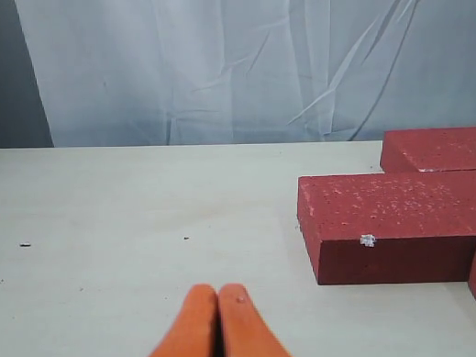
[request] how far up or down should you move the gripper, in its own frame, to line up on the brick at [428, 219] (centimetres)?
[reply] 8.6 cm down
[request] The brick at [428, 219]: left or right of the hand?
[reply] right
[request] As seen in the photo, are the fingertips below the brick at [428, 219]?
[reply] yes
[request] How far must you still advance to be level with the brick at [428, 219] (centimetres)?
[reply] 26.9 cm
